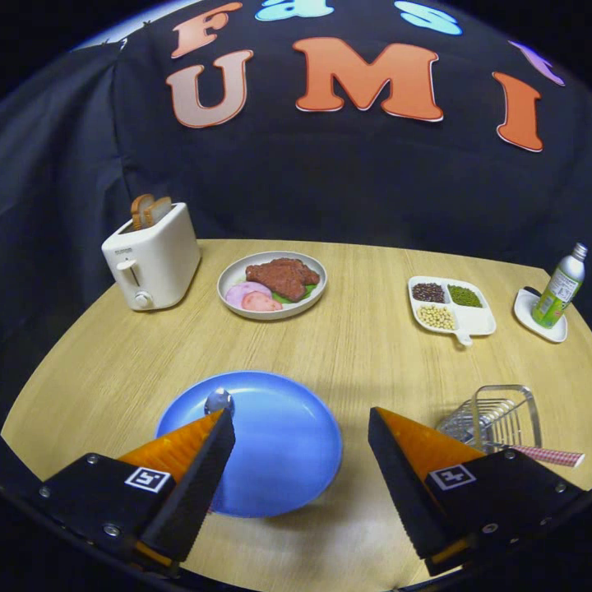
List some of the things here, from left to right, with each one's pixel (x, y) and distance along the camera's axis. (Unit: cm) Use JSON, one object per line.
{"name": "bread slice", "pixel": [141, 203], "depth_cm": 40.9}
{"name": "white toaster", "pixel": [153, 267], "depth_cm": 39.8}
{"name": "bread slice", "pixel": [159, 208], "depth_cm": 42.7}
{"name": "silver spoon", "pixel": [219, 399], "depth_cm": 29.8}
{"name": "white divided dish", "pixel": [234, 273], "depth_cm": 53.0}
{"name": "brown meat", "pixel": [285, 280], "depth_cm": 48.2}
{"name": "blue plate", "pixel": [286, 452], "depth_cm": 24.9}
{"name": "white divided dish", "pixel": [469, 321], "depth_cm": 38.9}

